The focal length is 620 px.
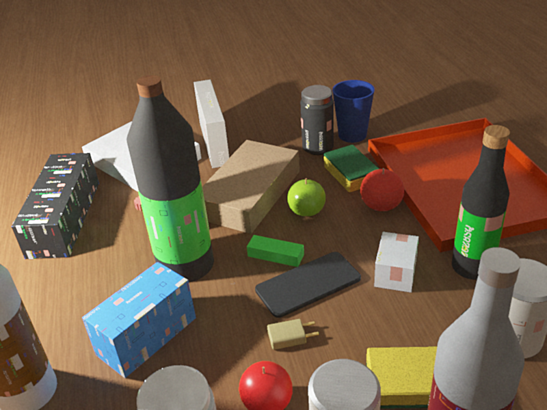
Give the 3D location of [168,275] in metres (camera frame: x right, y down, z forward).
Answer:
(-0.141, 0.095, 0.832)

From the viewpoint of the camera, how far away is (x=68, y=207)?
99.4cm

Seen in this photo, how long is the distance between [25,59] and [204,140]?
2.258 ft

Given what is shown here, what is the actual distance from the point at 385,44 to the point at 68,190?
2.987 ft

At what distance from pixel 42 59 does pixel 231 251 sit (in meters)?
0.950

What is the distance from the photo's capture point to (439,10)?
171.6 cm

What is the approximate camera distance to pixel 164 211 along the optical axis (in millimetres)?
842

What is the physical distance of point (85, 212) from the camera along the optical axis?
1.067m

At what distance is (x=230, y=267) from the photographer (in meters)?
0.947

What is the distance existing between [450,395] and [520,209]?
0.533 m

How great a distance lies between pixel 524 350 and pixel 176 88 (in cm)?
97.1

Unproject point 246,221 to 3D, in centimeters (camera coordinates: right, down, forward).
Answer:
(-4.3, 2.6, 99.3)

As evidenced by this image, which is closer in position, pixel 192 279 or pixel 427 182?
pixel 192 279

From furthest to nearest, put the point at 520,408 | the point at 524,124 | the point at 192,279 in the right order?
the point at 524,124 → the point at 192,279 → the point at 520,408

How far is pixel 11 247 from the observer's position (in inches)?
40.04

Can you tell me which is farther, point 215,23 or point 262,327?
point 215,23

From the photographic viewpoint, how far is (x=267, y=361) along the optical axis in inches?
29.01

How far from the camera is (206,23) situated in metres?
1.747

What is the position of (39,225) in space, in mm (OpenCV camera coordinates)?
(-358, 31, 948)

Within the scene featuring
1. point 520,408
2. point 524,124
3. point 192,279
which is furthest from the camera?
point 524,124

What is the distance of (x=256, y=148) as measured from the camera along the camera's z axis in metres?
1.124

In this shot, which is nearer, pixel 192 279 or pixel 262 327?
pixel 262 327

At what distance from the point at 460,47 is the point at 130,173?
88.9 centimetres
